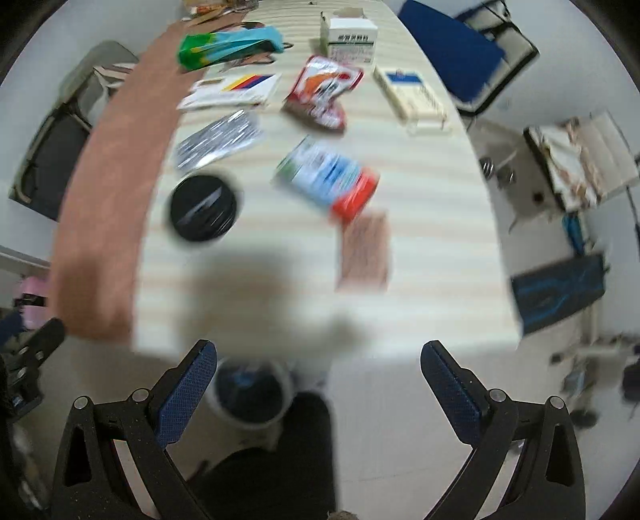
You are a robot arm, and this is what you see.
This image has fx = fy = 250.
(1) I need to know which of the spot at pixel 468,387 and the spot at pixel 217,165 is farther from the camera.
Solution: The spot at pixel 217,165.
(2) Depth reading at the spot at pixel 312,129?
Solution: 27.7 centimetres.
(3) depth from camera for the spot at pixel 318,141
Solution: 27.4 centimetres.
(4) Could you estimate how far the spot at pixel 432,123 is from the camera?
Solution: 28.3 centimetres.
